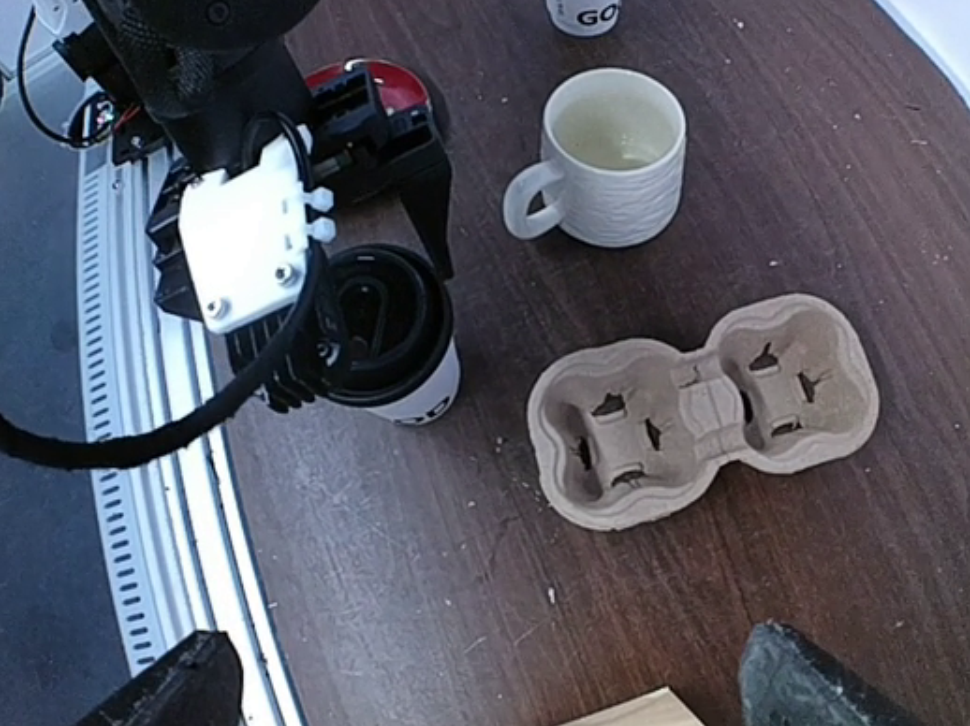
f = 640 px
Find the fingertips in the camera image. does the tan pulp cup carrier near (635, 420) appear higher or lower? higher
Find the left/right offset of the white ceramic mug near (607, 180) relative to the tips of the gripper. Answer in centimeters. right by 7.3
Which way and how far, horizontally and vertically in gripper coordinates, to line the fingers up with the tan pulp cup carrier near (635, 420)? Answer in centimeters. right by 9.5, then down by 12.0
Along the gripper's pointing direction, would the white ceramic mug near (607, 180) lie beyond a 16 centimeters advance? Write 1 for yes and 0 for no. 1
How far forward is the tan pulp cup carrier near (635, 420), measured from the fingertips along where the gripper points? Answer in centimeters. 27.8
